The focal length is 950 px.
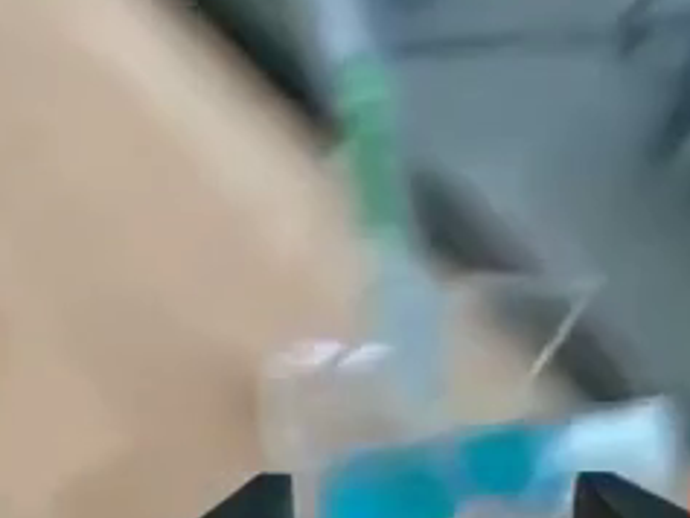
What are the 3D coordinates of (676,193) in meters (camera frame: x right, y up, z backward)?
(0.897, 0.173, -2.570)

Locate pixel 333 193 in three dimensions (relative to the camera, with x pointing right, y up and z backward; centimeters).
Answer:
(-0.5, 2.6, -39.5)

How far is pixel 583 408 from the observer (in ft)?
1.121

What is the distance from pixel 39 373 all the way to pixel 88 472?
0.122 ft

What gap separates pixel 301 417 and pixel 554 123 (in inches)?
96.96

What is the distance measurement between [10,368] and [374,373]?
11.6 centimetres

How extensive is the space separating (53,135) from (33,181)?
3.2cm

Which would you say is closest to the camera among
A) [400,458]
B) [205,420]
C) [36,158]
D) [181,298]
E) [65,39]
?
[400,458]

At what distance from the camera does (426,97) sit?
98.33 inches

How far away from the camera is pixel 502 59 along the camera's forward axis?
2.864 metres

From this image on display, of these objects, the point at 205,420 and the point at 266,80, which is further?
the point at 266,80

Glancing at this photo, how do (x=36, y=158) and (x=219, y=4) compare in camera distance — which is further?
(x=219, y=4)

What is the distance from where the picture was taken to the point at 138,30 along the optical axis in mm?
444

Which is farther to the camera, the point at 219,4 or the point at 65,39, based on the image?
the point at 219,4

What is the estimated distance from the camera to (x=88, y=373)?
275mm

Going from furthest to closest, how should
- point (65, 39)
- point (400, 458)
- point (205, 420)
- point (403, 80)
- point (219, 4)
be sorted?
point (403, 80), point (219, 4), point (65, 39), point (205, 420), point (400, 458)

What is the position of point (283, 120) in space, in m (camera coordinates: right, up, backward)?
(-0.027, 0.061, -0.426)

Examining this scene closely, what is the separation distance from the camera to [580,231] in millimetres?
2233

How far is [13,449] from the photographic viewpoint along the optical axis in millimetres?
246

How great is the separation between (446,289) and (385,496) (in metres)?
0.143

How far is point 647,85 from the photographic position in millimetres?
3092

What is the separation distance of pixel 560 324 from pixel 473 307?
3.4 centimetres

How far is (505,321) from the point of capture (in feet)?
1.203
